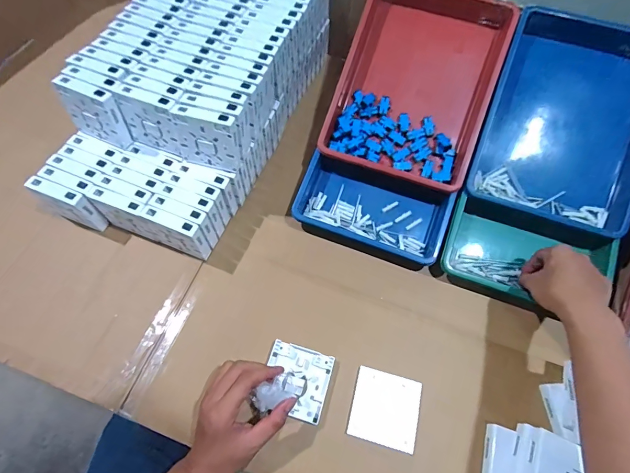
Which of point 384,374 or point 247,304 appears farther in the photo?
point 247,304

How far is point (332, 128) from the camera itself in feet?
1.905

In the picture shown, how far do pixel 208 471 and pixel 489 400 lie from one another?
1.236 ft

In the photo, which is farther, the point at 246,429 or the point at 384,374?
the point at 384,374

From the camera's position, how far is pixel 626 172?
535mm

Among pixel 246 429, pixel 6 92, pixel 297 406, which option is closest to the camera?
pixel 246 429

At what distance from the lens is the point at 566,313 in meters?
0.407

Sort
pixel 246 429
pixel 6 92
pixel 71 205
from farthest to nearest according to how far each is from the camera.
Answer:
pixel 6 92 > pixel 71 205 > pixel 246 429

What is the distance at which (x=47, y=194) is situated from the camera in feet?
1.705

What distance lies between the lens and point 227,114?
465 millimetres

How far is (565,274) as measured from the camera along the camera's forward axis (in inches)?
16.95

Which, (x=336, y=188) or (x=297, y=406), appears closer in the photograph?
(x=297, y=406)

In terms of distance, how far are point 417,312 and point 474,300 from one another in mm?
87

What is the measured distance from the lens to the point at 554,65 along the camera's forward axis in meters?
0.566

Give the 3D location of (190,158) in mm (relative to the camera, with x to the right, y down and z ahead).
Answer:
(-188, -118, 531)

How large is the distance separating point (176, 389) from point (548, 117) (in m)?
0.699

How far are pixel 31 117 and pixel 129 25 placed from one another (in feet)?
1.305

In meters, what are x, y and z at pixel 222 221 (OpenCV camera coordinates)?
(-0.149, -0.025, 0.569)

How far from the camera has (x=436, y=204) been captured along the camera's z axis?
0.573 m

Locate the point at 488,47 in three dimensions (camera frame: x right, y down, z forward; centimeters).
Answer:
(28.8, -31.3, 58.3)

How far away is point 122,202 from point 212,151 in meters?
0.147

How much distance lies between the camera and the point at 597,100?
556 mm

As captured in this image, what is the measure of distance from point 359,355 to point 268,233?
237 millimetres
